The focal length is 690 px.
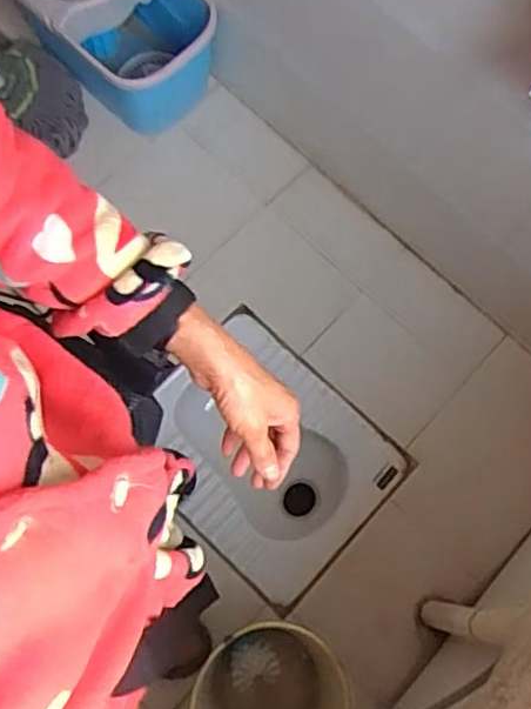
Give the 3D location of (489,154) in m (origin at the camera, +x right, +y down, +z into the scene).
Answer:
(0.417, -0.373, 1.257)

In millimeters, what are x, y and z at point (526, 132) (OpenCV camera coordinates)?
(442, -376, 1135)

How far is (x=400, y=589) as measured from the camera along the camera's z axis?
1.46 m

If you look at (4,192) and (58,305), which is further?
(58,305)

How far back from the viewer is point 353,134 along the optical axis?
4.949 ft

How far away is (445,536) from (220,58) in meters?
1.22

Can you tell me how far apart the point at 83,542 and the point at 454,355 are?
1401 millimetres

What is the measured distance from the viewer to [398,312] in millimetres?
1664

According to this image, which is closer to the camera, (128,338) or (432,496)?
(128,338)

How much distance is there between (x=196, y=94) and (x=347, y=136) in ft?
1.45

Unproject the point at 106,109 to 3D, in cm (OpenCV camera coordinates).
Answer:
(-40.2, -62.1, 177.4)

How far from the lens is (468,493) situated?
153.2 centimetres

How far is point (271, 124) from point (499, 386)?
2.752 feet

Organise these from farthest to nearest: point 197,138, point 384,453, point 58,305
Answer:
point 197,138 > point 384,453 > point 58,305

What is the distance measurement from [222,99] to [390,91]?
1.814 feet

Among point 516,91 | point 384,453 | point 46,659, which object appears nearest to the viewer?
point 46,659

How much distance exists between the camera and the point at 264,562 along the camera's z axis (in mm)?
1506

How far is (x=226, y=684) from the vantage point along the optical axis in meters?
1.46

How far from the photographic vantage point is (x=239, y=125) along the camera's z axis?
172.0 centimetres

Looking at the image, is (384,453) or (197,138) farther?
(197,138)

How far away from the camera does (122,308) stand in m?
0.48

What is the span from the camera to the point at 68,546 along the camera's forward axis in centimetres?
32.7

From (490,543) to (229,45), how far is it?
1.25m
